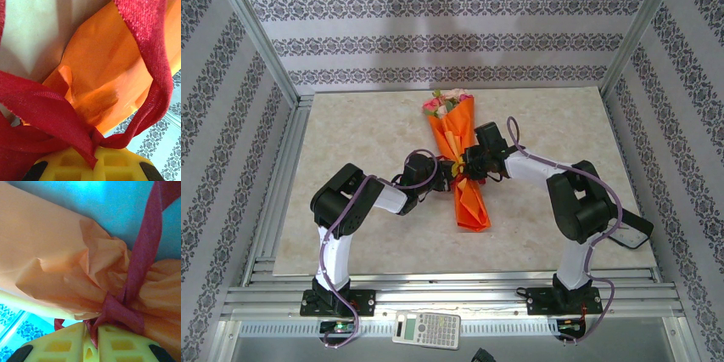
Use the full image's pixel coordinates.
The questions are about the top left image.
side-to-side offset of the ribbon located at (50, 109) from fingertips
left by 1.6 cm
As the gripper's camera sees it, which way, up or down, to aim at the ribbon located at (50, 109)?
up
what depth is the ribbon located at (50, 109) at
5.4 cm
